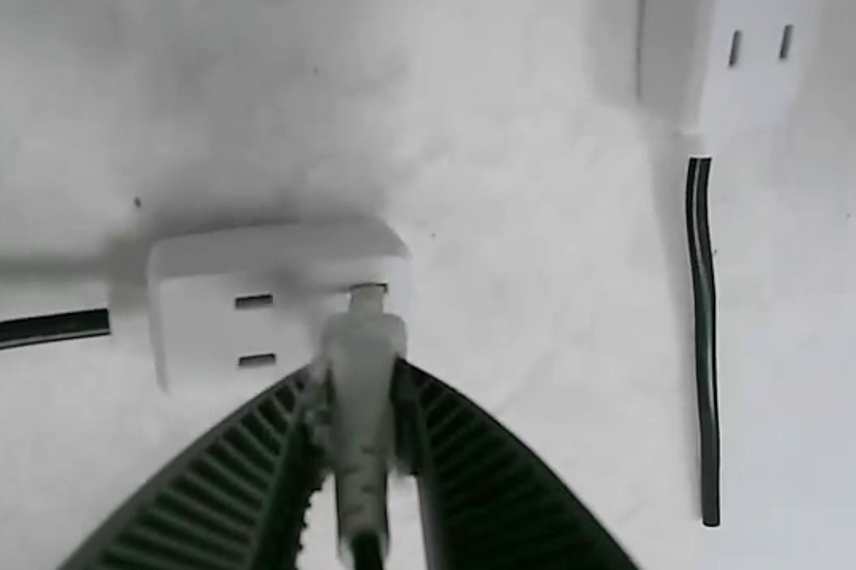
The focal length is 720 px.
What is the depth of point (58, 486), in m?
0.166
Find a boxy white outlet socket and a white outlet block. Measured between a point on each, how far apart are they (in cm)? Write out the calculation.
Boxy white outlet socket: at (245, 299), depth ≈ 14.9 cm
White outlet block: at (727, 32), depth ≈ 14.6 cm
Difference in the image plane ≈ 11.1 cm
Depth difference = 14.9 − 14.6 = 0.3 cm
Total distance = √(difference in the image plane² + depth difference²) = √(11.1² + 0.3²) = 11.1 cm
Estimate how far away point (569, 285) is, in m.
0.179
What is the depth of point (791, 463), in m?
0.232
